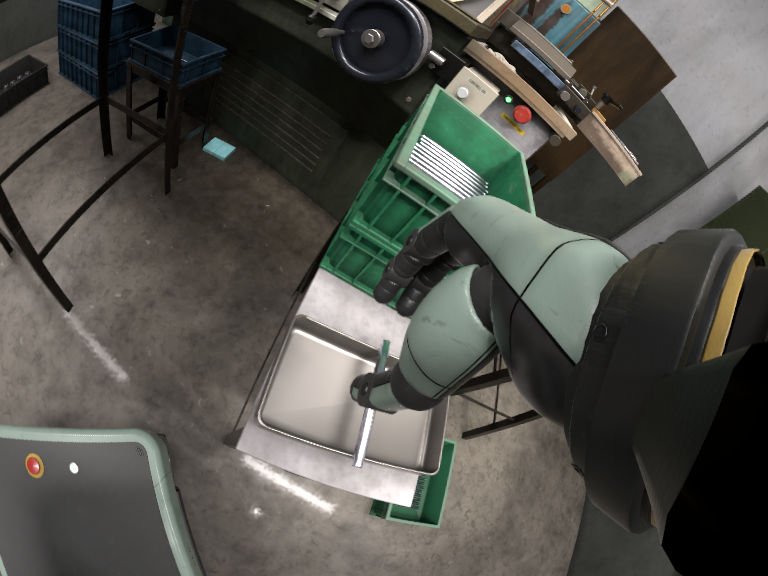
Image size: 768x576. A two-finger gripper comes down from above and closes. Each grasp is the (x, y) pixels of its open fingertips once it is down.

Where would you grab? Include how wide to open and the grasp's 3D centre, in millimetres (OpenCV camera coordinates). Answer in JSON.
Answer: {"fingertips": [[27, 445], [42, 485]], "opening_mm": 79, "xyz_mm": [-647, 329, 263]}

